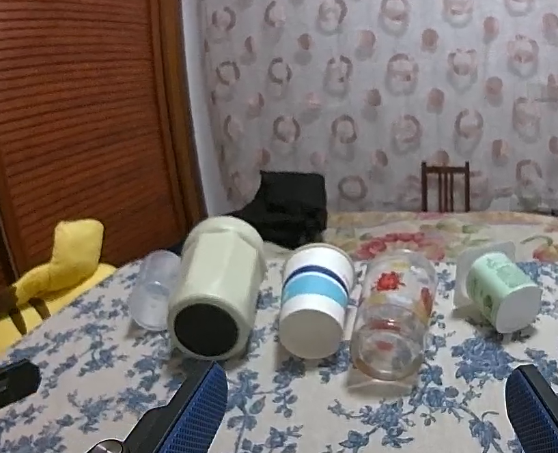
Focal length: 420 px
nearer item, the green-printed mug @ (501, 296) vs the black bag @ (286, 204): the green-printed mug
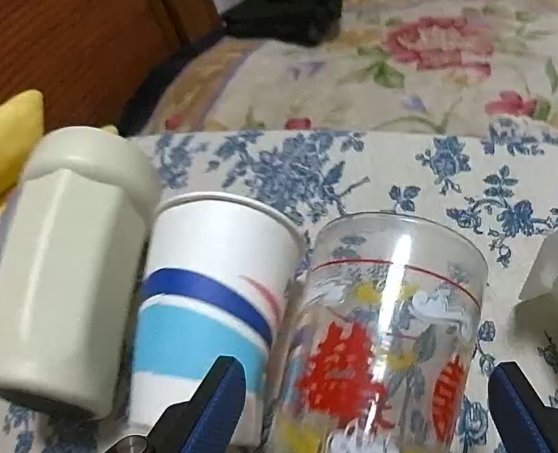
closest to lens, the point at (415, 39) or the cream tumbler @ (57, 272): the cream tumbler @ (57, 272)
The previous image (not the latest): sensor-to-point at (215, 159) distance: 2.4 m
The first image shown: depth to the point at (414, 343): 0.3 m
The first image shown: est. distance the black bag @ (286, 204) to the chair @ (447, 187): 1.0 m
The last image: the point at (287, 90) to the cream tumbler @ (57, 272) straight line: 0.7 m
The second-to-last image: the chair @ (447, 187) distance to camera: 2.0 m
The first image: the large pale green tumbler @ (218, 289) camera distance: 0.3 m
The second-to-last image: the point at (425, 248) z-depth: 1.2 m
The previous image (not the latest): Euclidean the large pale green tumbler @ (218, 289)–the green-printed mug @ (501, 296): 0.2 m
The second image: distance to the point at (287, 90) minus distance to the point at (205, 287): 0.7 m
